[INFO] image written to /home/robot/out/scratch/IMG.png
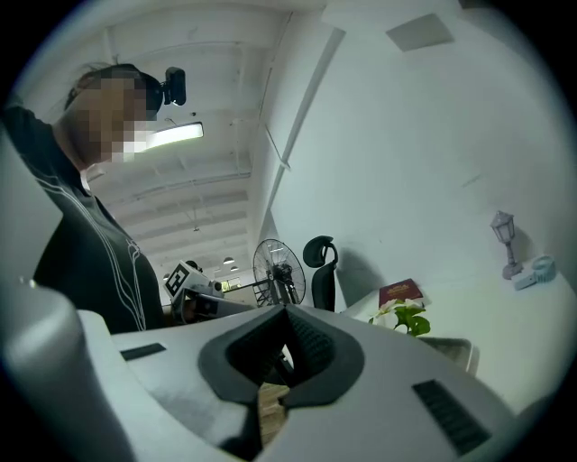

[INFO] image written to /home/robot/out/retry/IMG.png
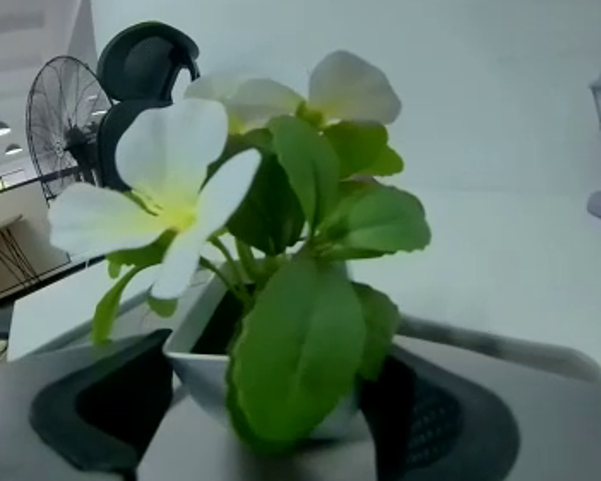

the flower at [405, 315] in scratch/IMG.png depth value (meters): 0.17
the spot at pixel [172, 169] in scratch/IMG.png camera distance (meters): 2.08
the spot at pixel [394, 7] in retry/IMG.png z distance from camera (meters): 0.32
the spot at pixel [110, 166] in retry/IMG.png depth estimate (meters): 0.31
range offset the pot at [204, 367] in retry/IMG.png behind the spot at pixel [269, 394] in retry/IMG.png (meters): 0.02
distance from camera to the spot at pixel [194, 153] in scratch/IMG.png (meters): 2.03
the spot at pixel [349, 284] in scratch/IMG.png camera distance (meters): 0.88
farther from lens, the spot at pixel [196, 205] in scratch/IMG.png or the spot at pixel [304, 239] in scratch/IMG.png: spot at pixel [196, 205] in scratch/IMG.png
